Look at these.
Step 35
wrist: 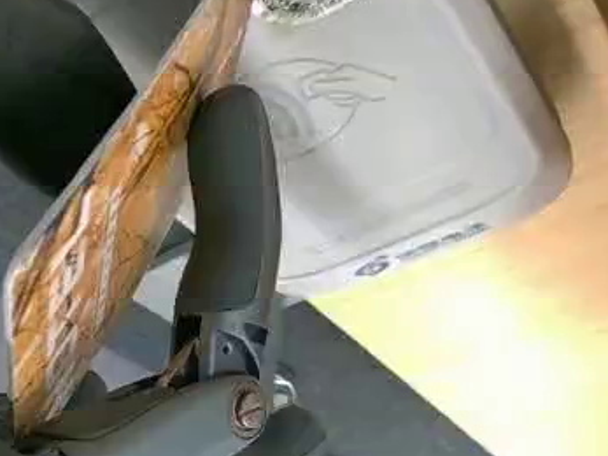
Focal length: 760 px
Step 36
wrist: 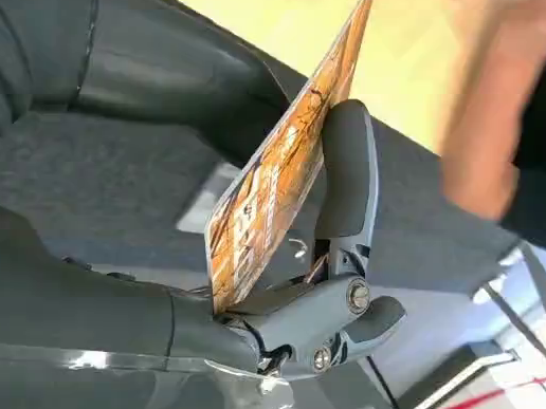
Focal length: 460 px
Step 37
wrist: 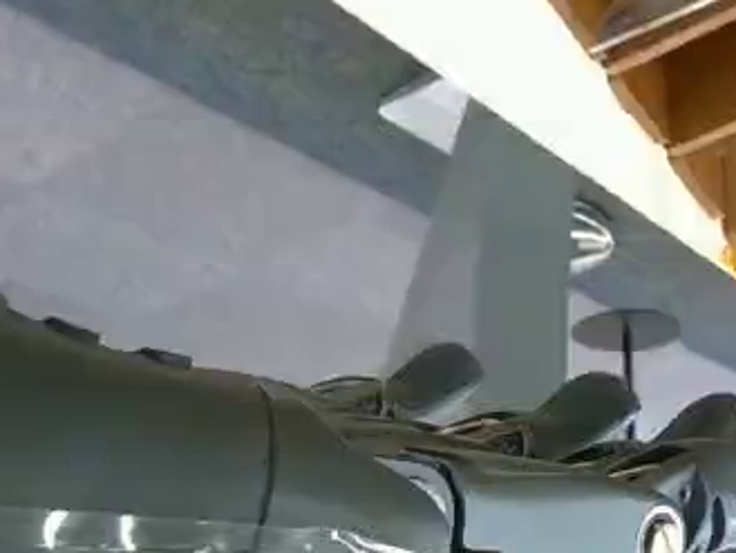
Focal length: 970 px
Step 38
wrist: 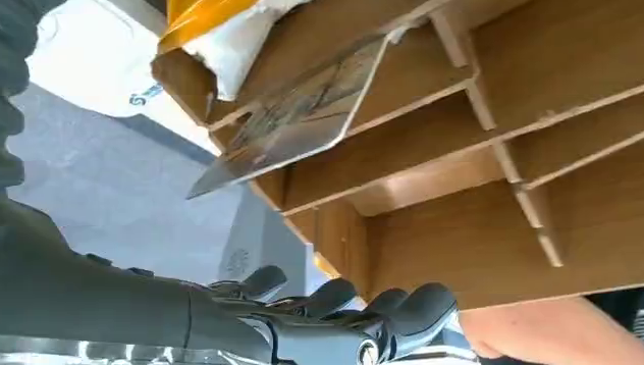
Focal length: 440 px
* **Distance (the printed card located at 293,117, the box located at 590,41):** 4 inches
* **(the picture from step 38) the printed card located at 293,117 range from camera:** 5 inches
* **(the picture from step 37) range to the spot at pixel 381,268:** 93 inches
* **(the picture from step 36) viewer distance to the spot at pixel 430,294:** 136 inches
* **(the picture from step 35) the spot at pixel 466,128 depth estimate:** 7 inches
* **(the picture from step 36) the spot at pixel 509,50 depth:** 19 inches
